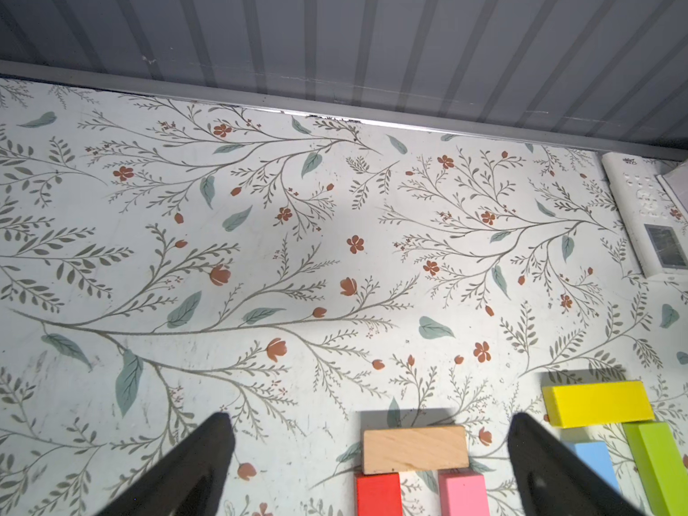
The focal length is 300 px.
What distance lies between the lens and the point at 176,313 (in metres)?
0.243

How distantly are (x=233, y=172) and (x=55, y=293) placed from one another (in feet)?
0.517

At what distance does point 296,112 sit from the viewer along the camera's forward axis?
14.07 inches

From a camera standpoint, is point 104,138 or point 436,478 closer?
point 436,478

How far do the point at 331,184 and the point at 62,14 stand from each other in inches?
11.56

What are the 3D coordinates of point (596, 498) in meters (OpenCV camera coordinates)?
(0.052, 0.046, 0.058)

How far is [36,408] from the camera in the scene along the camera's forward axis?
21.2 cm

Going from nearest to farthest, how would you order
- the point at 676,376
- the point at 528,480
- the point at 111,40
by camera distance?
the point at 528,480, the point at 676,376, the point at 111,40

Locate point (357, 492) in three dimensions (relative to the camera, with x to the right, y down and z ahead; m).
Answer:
(0.009, 0.142, 0.195)

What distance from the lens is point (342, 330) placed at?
0.817ft

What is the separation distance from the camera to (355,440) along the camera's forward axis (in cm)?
21.9

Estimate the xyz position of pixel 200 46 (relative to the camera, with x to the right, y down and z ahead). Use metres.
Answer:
(-0.148, -0.207, 0.327)

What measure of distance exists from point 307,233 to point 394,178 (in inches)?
4.31

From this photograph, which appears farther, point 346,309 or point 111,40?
point 111,40

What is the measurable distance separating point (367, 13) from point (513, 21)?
5.81 inches

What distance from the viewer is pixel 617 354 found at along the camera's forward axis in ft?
0.865

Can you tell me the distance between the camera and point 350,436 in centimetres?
22.0

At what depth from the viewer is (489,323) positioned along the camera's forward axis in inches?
10.37

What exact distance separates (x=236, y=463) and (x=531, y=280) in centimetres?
28.9

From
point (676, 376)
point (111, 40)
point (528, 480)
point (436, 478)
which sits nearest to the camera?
point (528, 480)

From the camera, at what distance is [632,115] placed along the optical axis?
37.6cm

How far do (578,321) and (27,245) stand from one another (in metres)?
0.473
